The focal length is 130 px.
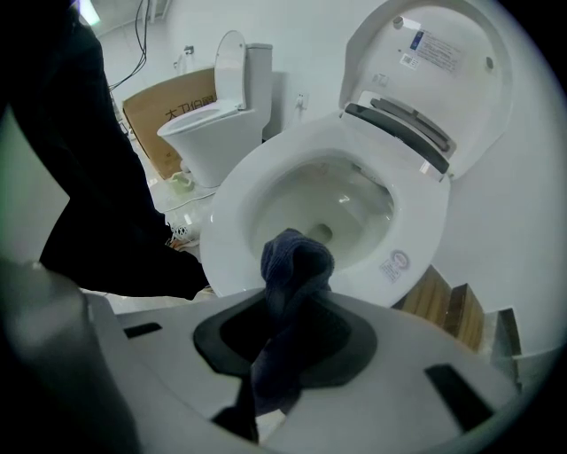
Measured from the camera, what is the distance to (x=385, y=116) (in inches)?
9.45

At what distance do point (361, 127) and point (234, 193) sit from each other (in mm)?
357

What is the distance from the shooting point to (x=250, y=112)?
56.3 centimetres

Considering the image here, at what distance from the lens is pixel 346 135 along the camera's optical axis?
290 mm

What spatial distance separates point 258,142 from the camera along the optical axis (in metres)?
0.758

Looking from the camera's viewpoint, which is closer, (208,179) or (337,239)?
(337,239)

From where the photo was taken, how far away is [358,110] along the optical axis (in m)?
0.271

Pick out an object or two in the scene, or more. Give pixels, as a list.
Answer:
- cloth [297,262]

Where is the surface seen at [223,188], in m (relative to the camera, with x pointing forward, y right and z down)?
(0.197, -0.097, -0.056)

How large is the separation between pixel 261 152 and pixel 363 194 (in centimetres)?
32.9

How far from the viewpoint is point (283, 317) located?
0.084 meters

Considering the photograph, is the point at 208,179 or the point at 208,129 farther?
the point at 208,179

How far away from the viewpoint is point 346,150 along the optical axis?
11.31 inches

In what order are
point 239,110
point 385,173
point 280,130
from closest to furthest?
point 385,173, point 239,110, point 280,130

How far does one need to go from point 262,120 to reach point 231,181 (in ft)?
2.272

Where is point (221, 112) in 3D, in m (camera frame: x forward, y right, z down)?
(0.507, -0.316, -0.552)

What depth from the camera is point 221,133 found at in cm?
55.9

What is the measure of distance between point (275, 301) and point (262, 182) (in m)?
0.180
